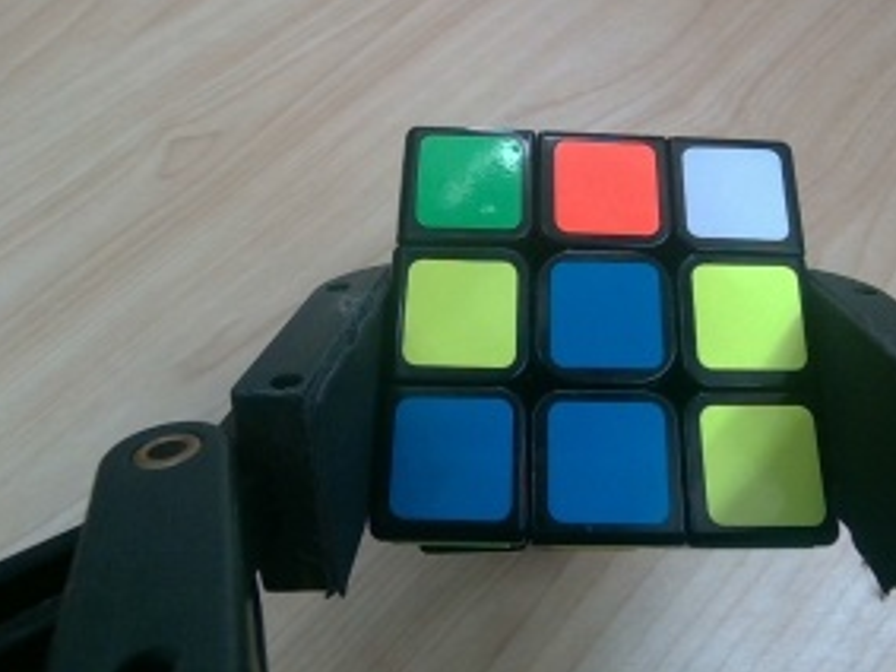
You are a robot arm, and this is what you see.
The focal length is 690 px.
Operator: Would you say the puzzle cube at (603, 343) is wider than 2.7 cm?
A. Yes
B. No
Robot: A
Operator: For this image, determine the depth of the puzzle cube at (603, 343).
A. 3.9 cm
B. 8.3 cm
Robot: B
